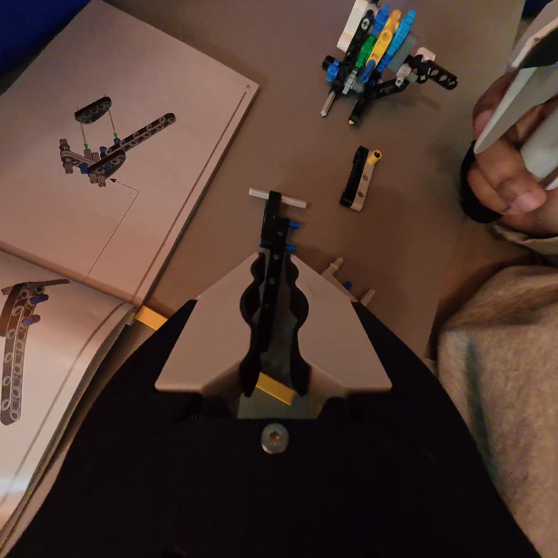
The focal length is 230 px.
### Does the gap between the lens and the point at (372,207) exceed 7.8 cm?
Yes.

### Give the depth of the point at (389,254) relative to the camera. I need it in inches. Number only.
7.2

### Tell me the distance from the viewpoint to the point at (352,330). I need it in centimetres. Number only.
8.2

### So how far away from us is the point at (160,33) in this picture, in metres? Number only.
0.172

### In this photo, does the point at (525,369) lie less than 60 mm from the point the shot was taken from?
No.

